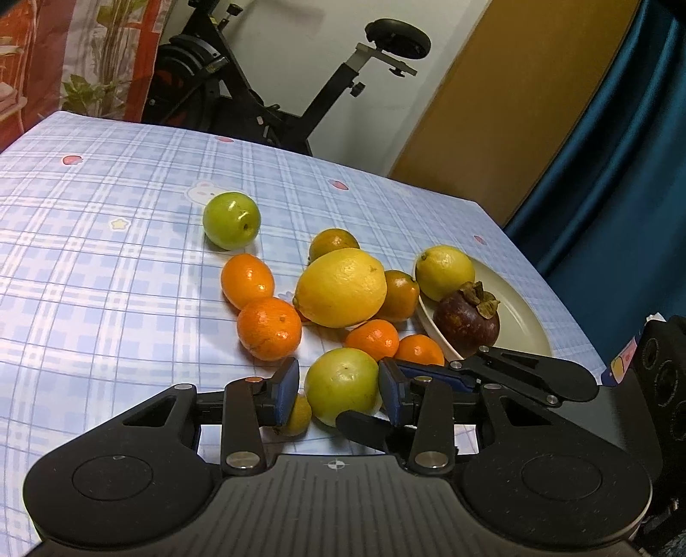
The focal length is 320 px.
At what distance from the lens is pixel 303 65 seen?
3.515ft

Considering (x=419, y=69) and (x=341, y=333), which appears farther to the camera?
(x=419, y=69)

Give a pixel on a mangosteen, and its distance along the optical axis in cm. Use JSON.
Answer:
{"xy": [467, 321], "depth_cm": 24.2}

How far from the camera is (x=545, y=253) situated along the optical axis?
2.197 feet

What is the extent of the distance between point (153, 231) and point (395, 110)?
122.7cm

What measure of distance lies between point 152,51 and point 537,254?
1312mm

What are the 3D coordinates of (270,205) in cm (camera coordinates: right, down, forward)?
(-7.1, -8.9, 33.1)

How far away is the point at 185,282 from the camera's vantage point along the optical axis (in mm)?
216

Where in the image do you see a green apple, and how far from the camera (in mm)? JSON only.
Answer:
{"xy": [231, 220], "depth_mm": 229}

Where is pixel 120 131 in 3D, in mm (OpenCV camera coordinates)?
(-297, -216, 327)

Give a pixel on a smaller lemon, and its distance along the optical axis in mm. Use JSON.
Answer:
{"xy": [443, 272], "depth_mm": 282}

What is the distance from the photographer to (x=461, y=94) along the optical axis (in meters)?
0.566

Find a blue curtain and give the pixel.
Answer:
[621, 150]

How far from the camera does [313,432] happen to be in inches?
7.06

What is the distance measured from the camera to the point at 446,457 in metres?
0.061

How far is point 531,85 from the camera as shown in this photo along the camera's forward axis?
1.664 feet

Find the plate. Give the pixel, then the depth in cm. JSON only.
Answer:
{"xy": [523, 317], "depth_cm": 35.3}

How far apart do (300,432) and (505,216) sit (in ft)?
2.529

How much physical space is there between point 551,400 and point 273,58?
56.01 inches

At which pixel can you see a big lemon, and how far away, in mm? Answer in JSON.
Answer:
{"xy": [341, 287], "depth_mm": 207}

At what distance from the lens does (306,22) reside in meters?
0.950

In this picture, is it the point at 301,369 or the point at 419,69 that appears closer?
the point at 301,369

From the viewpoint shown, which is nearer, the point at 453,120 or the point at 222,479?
the point at 222,479
